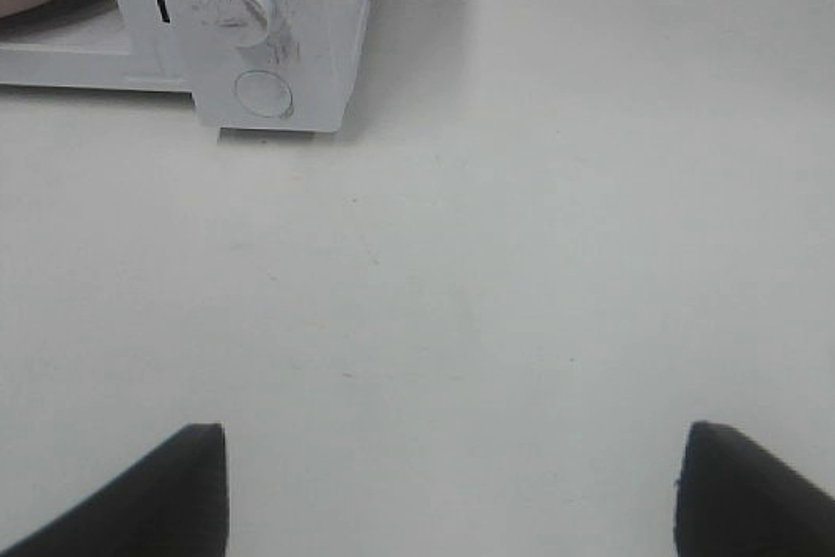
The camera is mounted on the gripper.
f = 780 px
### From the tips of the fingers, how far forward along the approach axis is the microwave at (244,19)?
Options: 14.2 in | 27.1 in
14.2 in

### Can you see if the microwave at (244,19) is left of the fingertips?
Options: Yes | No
Yes

